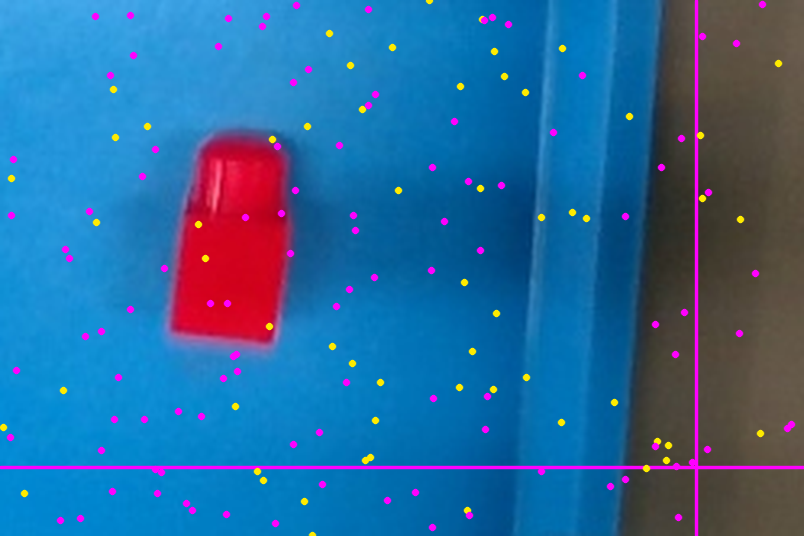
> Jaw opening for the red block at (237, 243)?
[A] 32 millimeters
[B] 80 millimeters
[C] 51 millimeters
A
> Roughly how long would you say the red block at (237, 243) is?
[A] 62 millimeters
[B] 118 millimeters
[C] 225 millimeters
A
